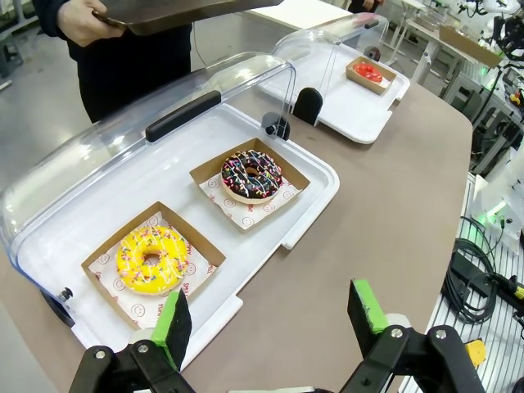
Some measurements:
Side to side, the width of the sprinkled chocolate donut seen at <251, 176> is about 0.09 m.
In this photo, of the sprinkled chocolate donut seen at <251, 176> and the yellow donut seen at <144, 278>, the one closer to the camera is the yellow donut.
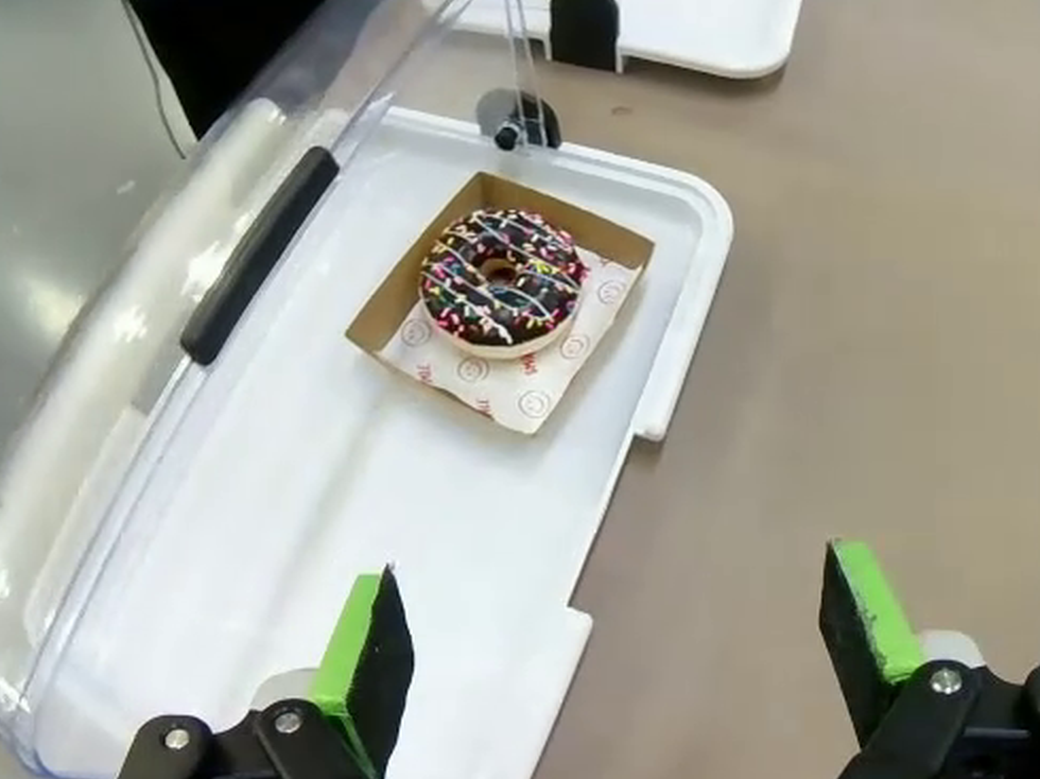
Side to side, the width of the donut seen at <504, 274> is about 0.09 m.
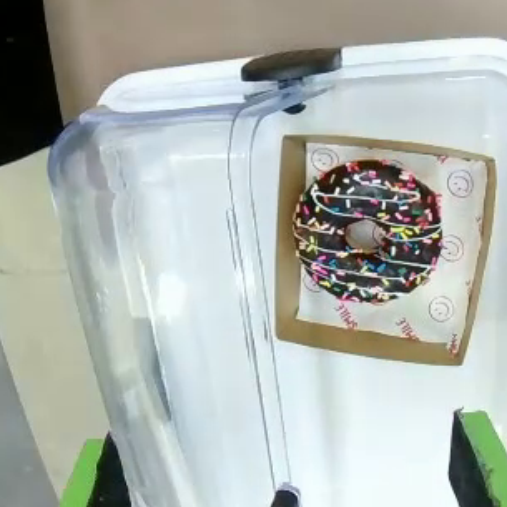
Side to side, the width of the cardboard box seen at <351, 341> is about 0.13 m.
